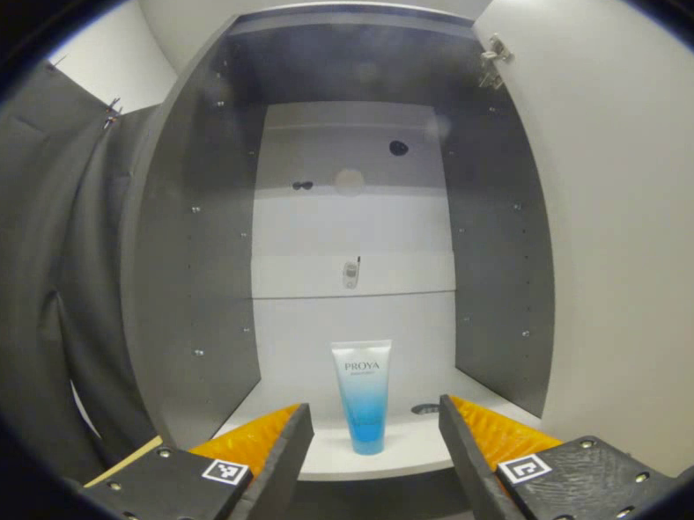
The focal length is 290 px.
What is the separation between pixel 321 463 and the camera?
202mm

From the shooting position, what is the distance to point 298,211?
52.3 centimetres

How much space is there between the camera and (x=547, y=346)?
0.222 meters

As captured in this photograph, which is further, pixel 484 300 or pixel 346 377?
pixel 484 300

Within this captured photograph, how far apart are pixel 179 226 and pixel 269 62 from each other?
0.396 metres

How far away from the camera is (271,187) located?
0.529 meters

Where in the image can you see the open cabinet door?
(646, 254)

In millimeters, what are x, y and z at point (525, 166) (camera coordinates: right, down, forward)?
(201, -124, 259)

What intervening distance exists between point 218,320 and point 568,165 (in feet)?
1.451

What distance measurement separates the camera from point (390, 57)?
0.380 meters

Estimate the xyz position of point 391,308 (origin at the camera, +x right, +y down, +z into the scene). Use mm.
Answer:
(80, 100, 497)

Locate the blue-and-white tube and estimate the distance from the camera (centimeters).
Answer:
(363, 395), 22.8 centimeters

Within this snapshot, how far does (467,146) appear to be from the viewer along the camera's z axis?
41.1 cm

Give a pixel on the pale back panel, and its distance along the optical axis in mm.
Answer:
(352, 237), 517 mm

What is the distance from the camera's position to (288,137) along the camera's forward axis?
550 millimetres

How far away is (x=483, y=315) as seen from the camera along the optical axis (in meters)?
0.378

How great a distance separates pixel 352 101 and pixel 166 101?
0.486m

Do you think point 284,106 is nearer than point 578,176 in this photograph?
No

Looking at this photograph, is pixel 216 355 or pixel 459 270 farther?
pixel 459 270

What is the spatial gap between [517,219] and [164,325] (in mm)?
399
